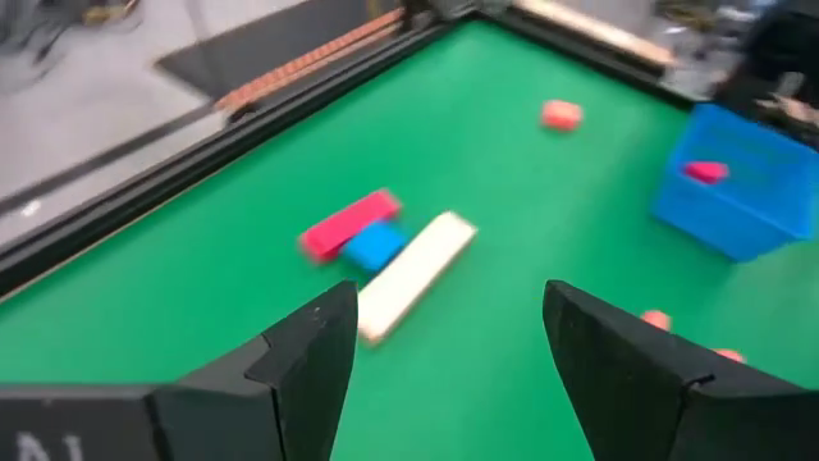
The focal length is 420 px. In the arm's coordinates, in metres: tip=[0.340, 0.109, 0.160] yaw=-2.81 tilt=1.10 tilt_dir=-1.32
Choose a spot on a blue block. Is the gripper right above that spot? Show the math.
Blue block: at (374, 247)
Going straight down, the gripper lands: below the image
Offset right in the image ≈ -0.017 m
Offset up in the image ≈ 0.132 m
Image right, in the arm's axes = (cos(yaw), sin(yaw)) = (cos(-2.81), sin(-2.81)) = (-0.946, -0.326)
Image up, in the arm's axes = (-sin(yaw), cos(yaw)) = (0.326, -0.946)
Move = offset right × image right + offset up × image up = -0.017 × (-0.946, -0.326) + 0.132 × (0.326, -0.946) = (0.059, -0.119) m
New position = tip + move = (0.340, 0.109) + (0.059, -0.119) = (0.399, -0.010) m
Length of the move = √(0.059² + (-0.119)²) = 0.133 m
Lined up (within 0.02 m)? 0.133 ≥ 0.02, so no
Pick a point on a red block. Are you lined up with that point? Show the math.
Red block: at (325, 237)
Going straight down, the gripper lands: below the image
Offset right in the image ≈ -0.052 m
Offset up in the image ≈ 0.143 m
Image right, in the arm's axes = (cos(yaw), sin(yaw)) = (cos(-2.81), sin(-2.81)) = (-0.946, -0.326)
Image up, in the arm's axes = (-sin(yaw), cos(yaw)) = (0.326, -0.946)
Move = offset right × image right + offset up × image up = -0.052 × (-0.946, -0.326) + 0.143 × (0.326, -0.946) = (0.096, -0.118) m
New position = tip + move = (0.340, 0.109) + (0.096, -0.118) = (0.436, -0.009) m
Length of the move = √(0.096² + (-0.118)²) = 0.152 m
Lined up (within 0.02 m)? 0.152 ≥ 0.02, so no
